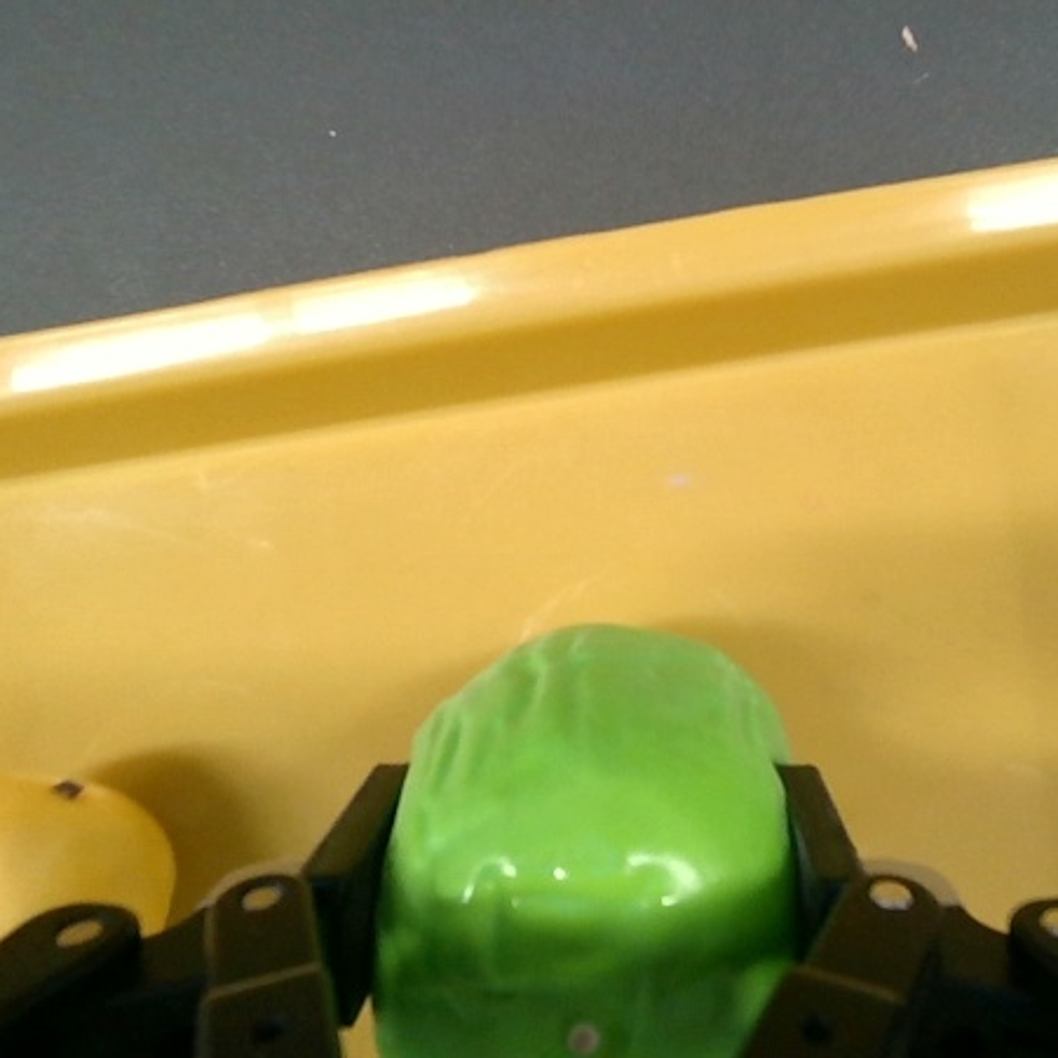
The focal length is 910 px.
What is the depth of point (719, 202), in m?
0.185
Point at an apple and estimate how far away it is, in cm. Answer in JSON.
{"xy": [585, 836], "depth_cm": 12.4}
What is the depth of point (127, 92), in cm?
18.8
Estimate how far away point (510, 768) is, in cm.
13.2
